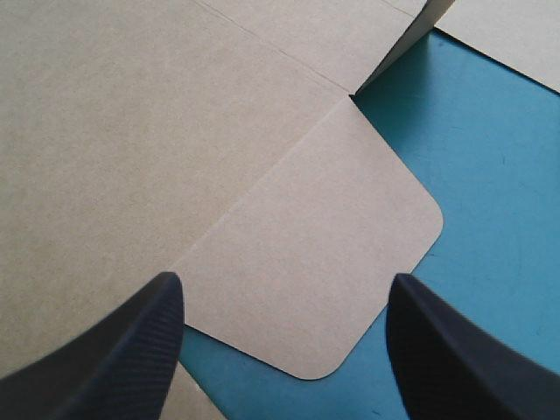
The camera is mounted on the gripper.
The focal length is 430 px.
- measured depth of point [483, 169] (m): 0.264
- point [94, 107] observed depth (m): 0.284
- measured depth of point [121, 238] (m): 0.245
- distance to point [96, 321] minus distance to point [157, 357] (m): 0.122
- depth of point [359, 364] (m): 0.211
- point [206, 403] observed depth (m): 0.204
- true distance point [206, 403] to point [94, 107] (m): 0.194
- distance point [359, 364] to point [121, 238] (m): 0.144
